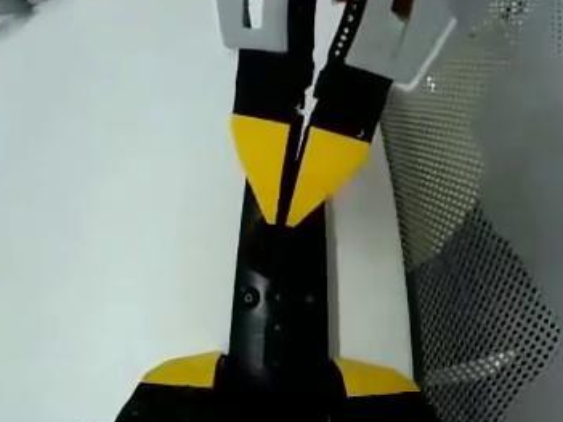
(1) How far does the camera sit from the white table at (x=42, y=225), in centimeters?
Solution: Roughly 16.0 cm from the viewpoint.
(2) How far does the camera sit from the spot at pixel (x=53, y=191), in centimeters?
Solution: Roughly 17.1 cm from the viewpoint.
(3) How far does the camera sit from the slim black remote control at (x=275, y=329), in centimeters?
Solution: Roughly 12.2 cm from the viewpoint.
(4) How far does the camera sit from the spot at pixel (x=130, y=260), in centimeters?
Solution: Roughly 15.1 cm from the viewpoint.
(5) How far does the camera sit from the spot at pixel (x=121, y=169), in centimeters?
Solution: Roughly 18.0 cm from the viewpoint.
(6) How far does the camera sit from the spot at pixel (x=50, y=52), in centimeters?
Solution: Roughly 26.1 cm from the viewpoint.
